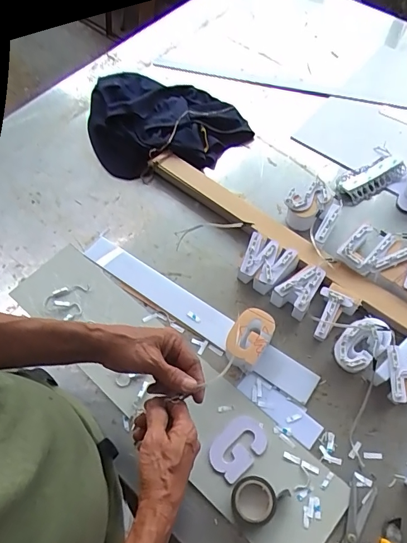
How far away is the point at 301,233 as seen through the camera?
75.7 cm

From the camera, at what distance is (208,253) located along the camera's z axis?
75.1cm

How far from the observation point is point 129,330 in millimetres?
499

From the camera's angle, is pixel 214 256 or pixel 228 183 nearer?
pixel 214 256

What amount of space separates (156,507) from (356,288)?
0.441 metres

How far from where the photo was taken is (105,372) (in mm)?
638

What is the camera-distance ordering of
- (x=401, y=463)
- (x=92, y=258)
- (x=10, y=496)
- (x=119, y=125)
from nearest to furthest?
(x=10, y=496), (x=401, y=463), (x=92, y=258), (x=119, y=125)

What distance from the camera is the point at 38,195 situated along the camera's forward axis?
0.821m

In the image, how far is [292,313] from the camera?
2.233ft

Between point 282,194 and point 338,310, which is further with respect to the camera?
point 282,194

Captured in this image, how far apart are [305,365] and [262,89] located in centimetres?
60.5

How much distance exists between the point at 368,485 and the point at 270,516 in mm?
144

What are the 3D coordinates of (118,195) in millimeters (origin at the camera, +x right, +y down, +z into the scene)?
(-167, -149, 809)

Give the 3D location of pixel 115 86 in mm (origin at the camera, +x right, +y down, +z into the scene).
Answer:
(-184, -386, 858)

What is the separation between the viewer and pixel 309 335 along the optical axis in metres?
0.666

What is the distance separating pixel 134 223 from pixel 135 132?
0.186m

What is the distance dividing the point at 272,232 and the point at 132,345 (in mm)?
349

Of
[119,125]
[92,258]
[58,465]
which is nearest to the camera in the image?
[58,465]

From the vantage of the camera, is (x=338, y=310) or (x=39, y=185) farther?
(x=39, y=185)

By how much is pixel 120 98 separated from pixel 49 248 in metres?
0.345

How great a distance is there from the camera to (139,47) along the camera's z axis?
1087mm

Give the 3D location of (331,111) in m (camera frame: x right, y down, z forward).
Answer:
(0.280, -0.350, 0.901)

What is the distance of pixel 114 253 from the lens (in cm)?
74.3
